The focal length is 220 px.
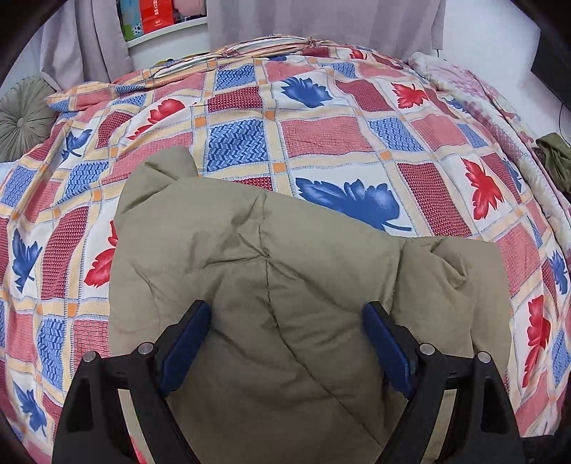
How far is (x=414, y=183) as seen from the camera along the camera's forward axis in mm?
295

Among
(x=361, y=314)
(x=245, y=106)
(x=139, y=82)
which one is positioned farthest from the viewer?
(x=139, y=82)

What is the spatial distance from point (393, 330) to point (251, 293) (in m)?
0.08

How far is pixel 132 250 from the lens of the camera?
0.434ft

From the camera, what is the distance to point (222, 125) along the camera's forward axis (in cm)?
31.3

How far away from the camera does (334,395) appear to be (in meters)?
0.10

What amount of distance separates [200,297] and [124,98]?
23.35 inches

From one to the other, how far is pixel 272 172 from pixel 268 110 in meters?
0.14

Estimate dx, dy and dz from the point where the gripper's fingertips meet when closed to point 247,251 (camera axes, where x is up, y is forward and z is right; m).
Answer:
(0.030, 0.001, -0.024)

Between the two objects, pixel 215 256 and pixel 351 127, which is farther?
pixel 351 127

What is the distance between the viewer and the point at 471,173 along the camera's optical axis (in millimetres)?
300

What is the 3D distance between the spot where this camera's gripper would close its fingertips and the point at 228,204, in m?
0.07

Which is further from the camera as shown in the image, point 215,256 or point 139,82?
point 139,82

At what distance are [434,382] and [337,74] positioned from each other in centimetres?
60.9

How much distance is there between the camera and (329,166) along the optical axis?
302 millimetres

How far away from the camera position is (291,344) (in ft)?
0.38

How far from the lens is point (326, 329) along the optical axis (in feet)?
0.38

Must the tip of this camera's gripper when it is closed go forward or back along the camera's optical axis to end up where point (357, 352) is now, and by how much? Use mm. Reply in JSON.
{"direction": "back", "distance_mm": 24}

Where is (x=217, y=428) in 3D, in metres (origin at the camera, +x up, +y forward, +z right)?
(-0.103, 0.087, -0.039)

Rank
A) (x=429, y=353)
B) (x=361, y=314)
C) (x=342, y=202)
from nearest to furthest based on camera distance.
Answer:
(x=429, y=353)
(x=361, y=314)
(x=342, y=202)

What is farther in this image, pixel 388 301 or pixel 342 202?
pixel 342 202

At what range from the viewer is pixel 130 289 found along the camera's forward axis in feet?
0.40

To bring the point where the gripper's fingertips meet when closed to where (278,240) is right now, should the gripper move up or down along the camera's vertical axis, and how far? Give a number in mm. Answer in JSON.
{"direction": "up", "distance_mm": 37}

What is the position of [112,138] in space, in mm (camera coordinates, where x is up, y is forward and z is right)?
(200, 282, -330)

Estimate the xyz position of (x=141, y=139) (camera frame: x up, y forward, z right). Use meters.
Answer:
(0.180, 0.287, -0.251)

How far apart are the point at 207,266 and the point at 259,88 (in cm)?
36.5

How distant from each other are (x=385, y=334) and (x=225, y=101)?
390 mm
